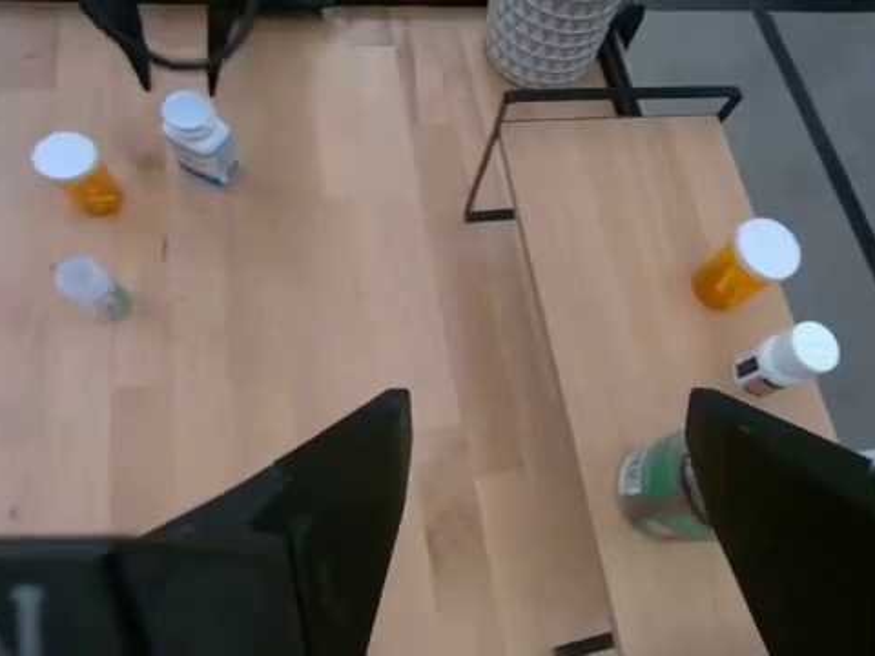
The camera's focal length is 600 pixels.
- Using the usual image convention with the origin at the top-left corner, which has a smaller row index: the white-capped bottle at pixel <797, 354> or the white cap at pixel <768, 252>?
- The white cap
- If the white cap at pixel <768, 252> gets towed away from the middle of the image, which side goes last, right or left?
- Left
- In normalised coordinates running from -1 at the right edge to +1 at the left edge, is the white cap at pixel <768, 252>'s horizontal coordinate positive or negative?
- Negative
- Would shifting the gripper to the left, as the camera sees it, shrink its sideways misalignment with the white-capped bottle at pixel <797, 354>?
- No
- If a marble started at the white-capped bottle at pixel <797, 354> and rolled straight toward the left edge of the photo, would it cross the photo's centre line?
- Yes
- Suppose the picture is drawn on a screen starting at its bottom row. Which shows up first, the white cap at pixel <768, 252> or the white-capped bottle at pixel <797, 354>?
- The white-capped bottle
